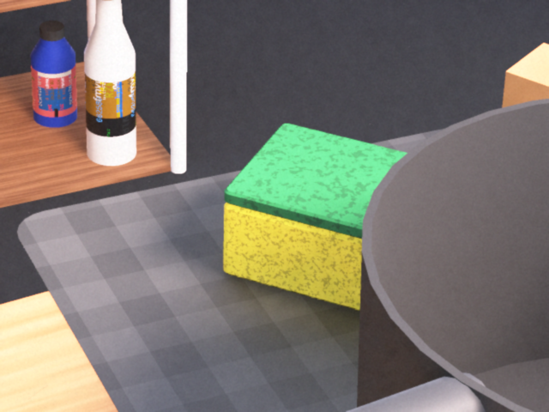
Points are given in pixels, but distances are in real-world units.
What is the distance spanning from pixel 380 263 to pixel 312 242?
0.388ft

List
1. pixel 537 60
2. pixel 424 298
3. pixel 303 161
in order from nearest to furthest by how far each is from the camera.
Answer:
pixel 424 298
pixel 303 161
pixel 537 60

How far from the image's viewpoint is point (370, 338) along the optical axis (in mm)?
586

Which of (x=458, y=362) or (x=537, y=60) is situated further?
(x=537, y=60)

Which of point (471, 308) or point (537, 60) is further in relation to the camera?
point (537, 60)

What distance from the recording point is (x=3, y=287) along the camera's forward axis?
6.964ft

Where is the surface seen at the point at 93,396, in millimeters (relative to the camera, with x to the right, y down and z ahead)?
(-67, 70, 712)

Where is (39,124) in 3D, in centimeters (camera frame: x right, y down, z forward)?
(-29.3, -10.2, 240.8)

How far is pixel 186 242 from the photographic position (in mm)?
798

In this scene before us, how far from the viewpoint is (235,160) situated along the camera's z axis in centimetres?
236.2

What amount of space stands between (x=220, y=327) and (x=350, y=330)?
0.165ft

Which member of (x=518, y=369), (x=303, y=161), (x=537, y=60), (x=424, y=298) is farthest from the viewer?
(x=537, y=60)

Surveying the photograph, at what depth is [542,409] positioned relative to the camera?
70.5cm

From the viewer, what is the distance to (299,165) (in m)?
0.775

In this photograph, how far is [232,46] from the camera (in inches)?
102.65

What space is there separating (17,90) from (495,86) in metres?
0.623

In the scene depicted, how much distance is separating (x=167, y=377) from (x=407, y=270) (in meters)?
0.113

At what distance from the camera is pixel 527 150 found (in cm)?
67.9

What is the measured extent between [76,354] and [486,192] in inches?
6.71

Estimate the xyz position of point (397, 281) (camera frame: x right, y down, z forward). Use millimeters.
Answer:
(42, 26, 658)

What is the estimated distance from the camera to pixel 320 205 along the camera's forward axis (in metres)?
0.750

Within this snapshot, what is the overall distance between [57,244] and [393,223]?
0.202 meters
